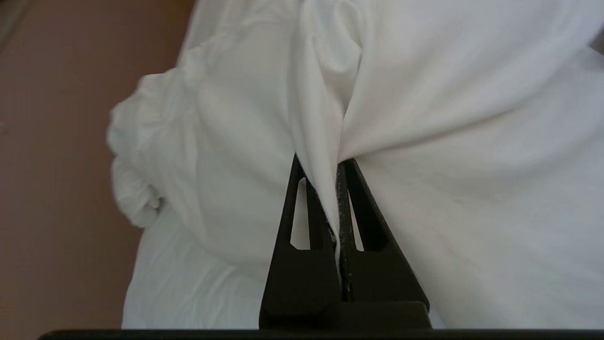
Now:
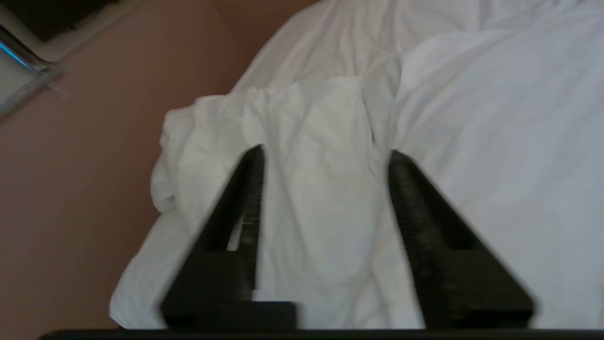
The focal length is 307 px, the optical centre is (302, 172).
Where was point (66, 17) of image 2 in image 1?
out of view
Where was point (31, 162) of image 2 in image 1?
out of view
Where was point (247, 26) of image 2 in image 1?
out of view
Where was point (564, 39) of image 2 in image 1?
out of view
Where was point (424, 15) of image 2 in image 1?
out of view
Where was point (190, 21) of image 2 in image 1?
out of view
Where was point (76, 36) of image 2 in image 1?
out of view
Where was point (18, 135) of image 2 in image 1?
out of view
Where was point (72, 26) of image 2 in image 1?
out of view
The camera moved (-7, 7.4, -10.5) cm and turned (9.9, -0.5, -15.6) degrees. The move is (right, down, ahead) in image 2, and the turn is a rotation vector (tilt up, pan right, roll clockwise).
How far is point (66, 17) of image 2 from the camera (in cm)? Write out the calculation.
Match in image 1: out of view, so can't triangulate
Depth by eye ≈ 149.9 cm
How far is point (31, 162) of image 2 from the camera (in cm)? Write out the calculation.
Match in image 1: out of view, so can't triangulate
Depth by eye ≈ 136.5 cm
